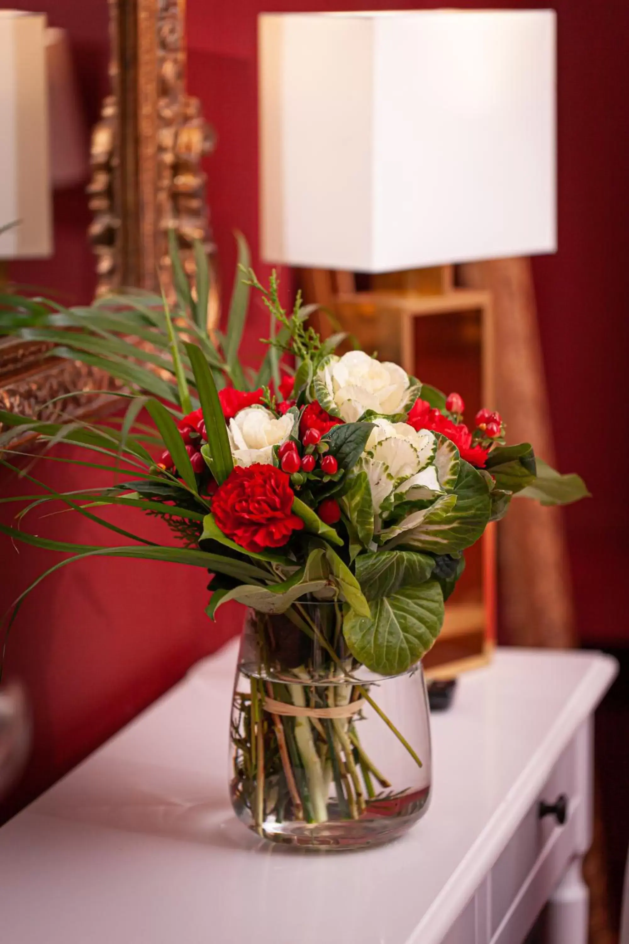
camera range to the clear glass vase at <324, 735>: 1.45 metres
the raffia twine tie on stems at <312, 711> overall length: 0.08 metres
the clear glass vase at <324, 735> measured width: 0.17 metres
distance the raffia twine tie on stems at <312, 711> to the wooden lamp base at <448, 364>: 0.65 metres
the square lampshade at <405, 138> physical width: 0.25 metres
